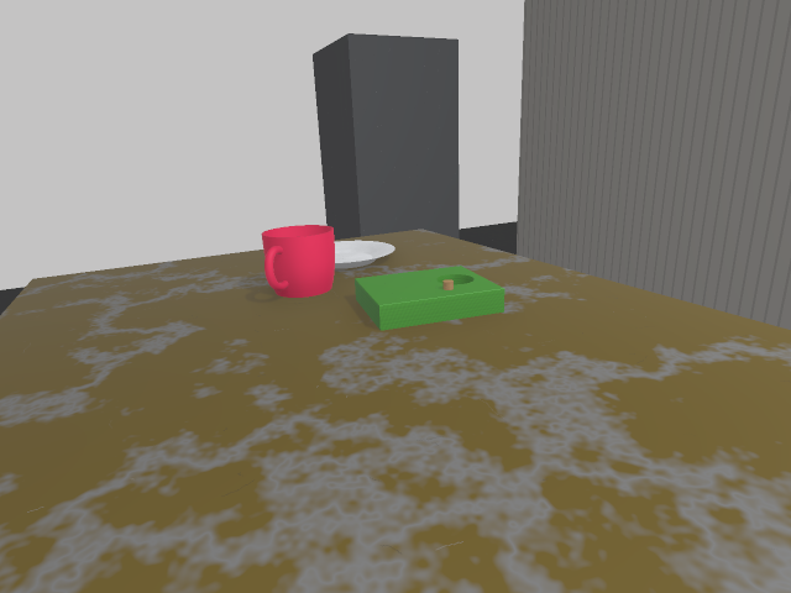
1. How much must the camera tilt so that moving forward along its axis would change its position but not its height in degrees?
17
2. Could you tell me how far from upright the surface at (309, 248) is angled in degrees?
1
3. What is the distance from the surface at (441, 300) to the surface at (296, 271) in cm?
19.4
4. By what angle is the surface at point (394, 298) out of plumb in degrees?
88
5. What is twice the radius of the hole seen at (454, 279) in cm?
4.3
